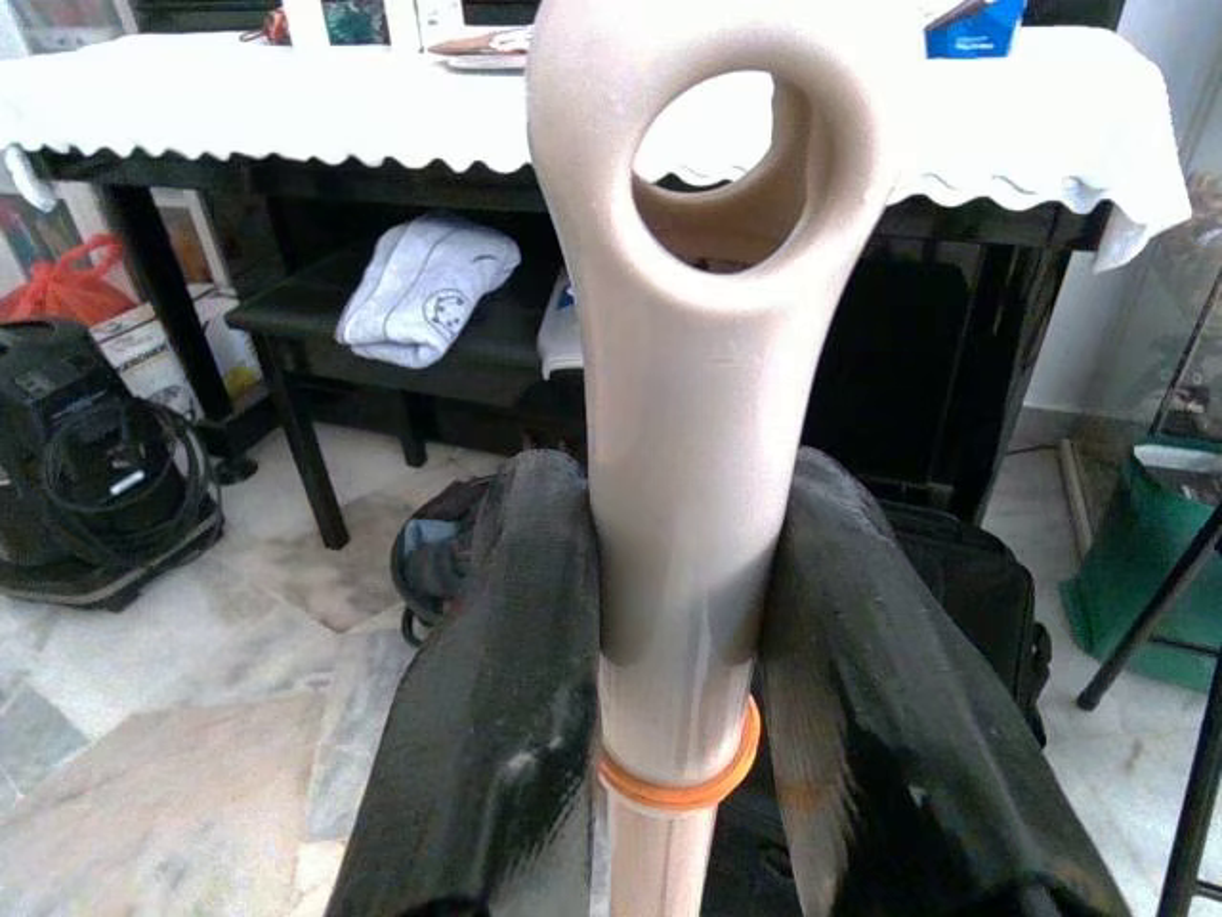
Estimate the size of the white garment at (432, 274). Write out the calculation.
True size ≈ 21.3 cm
Opposite edges: (377, 358), (468, 221)
Size in the image = √((468 - 377)² + (358 - 221)²) = 164 px
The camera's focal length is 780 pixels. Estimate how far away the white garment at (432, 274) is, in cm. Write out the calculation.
Depth = focal length × true size / size in the image = 780 × 21.3 / 164 = 101.3 cm
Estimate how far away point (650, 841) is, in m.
0.120
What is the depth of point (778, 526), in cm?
8.2
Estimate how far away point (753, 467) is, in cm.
7.3
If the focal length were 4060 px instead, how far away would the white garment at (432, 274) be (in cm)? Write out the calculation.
Depth = focal length × true size / size in the image = 4060 × 21.3 / 164 = 527.3 cm
